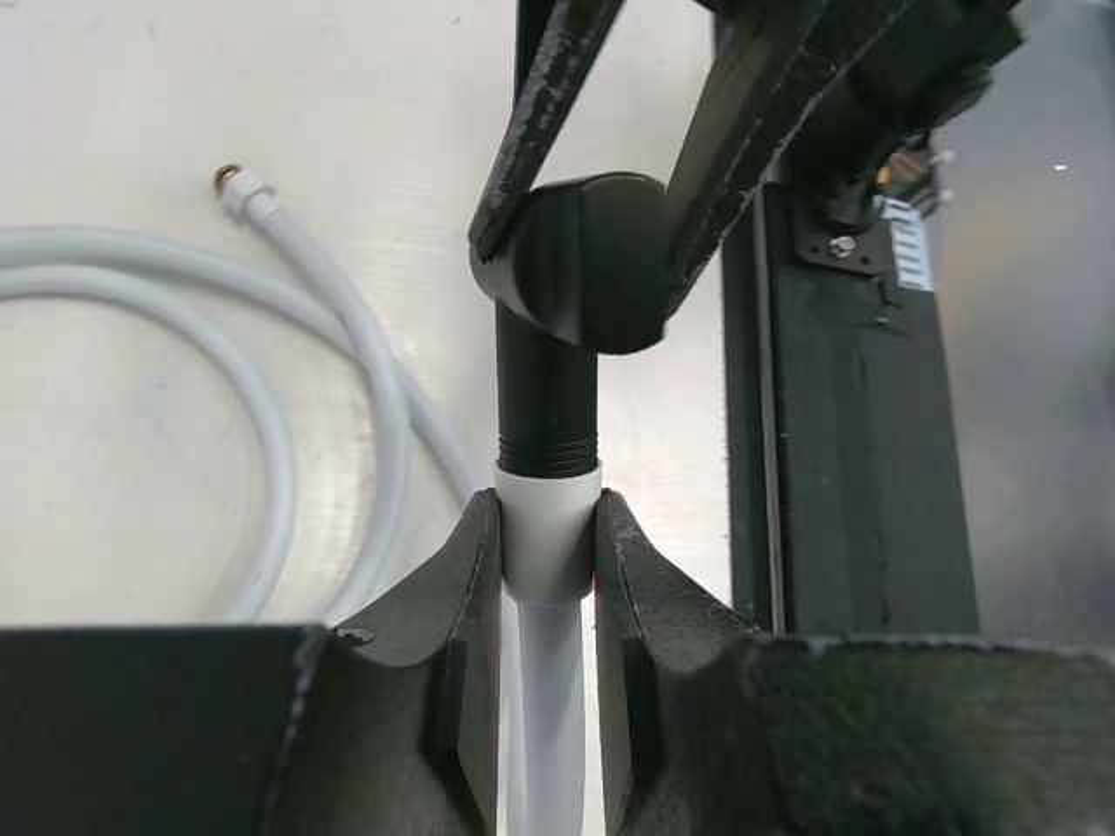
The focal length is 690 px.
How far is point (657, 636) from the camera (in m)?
0.07
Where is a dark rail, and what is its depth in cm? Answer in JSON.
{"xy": [837, 438], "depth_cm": 42.2}
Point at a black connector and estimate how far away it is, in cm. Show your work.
Position in the image: (549, 392)
Opposite edges: (499, 391), (596, 391)
Apparent size = 596 - 499 = 97 px
Real size ~ 2.0 cm
Depth = focal length * real size / apparent size = 690 * 2.0 / 97 = 14.2 cm
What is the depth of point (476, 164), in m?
0.41
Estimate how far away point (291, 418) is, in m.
0.33
